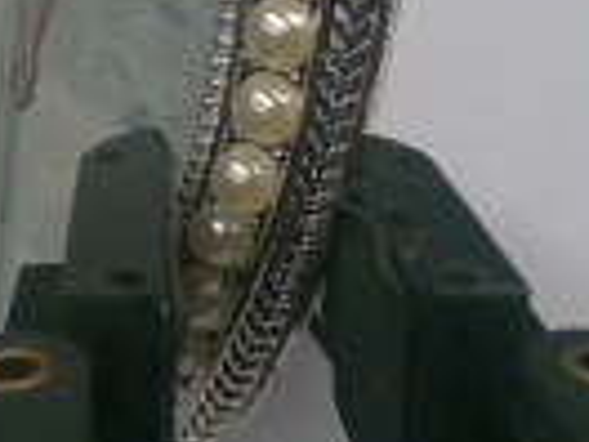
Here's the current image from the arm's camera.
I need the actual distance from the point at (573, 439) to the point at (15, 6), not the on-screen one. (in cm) 10.1 cm
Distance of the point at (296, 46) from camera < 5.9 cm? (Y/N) N
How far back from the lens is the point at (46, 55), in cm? 13.2 cm
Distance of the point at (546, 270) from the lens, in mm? 222 mm
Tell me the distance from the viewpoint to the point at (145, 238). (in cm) 8.3 cm
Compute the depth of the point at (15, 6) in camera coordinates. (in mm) 136 mm
